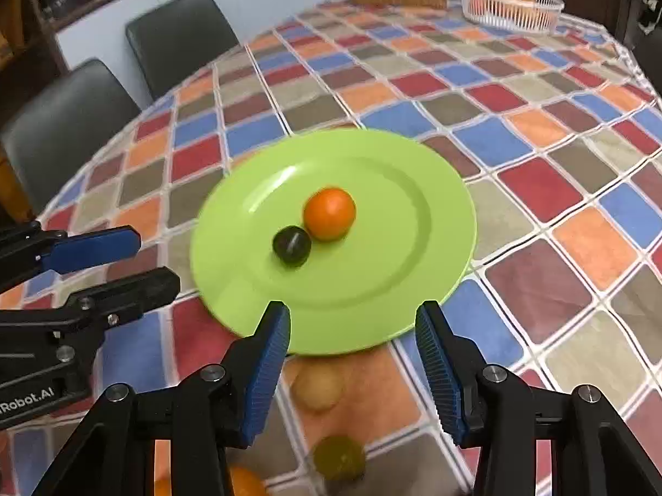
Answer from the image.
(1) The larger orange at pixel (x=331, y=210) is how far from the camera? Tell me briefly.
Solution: The larger orange at pixel (x=331, y=210) sits about 229mm away.
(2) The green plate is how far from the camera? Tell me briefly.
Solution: The green plate sits about 219mm away.
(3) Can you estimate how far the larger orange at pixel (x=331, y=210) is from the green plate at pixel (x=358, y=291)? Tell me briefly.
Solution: That's roughly 58mm.
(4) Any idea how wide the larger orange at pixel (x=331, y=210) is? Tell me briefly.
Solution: It's about 38mm across.
